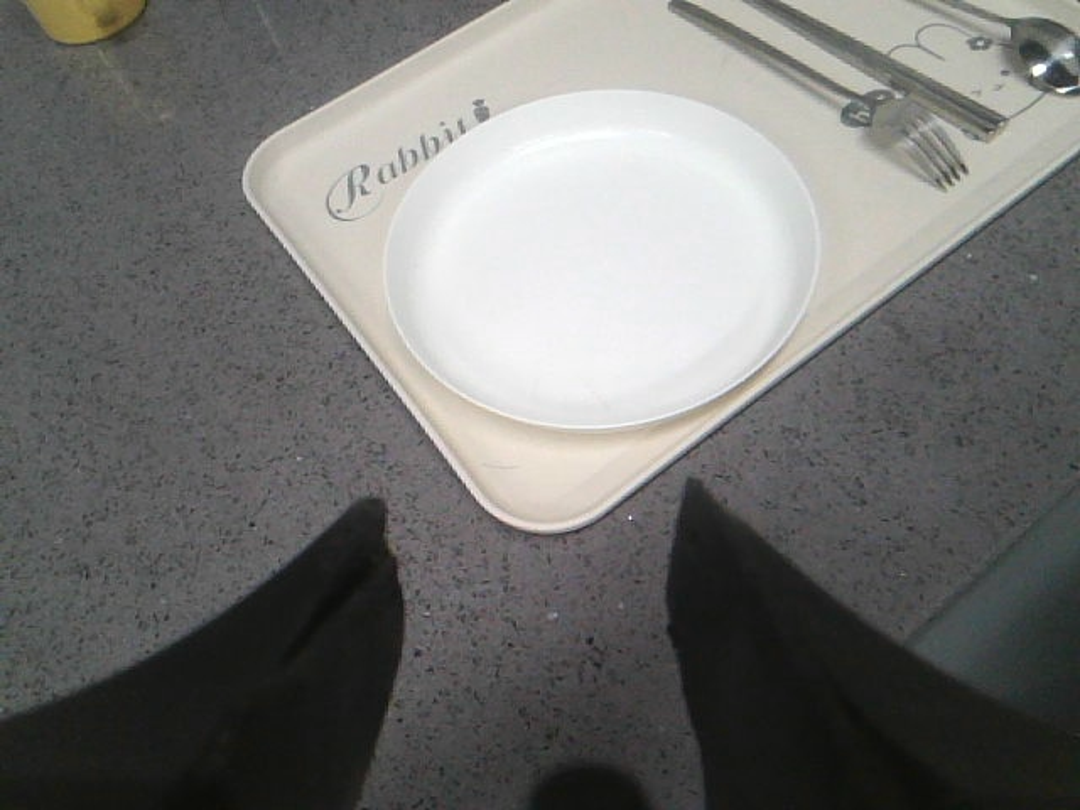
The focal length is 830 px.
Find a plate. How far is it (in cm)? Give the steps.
Pixel: (601, 260)
Edge pixels: (385, 259), (817, 259)
Span in pixels = 817 - 385 = 432 px
Actual span: about 18.1 cm
Distance from the camera = focal length * actual span / span in pixels = 830 * 18.1 / 432 = 34.8 cm
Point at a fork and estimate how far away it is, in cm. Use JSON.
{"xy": [898, 122], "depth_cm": 37.9}
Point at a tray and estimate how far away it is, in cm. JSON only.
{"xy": [328, 178], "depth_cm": 41.7}
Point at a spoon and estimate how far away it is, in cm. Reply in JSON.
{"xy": [1043, 43], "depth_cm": 39.2}
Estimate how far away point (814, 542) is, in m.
0.289
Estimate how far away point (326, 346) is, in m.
0.363
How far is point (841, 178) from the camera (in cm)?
37.4
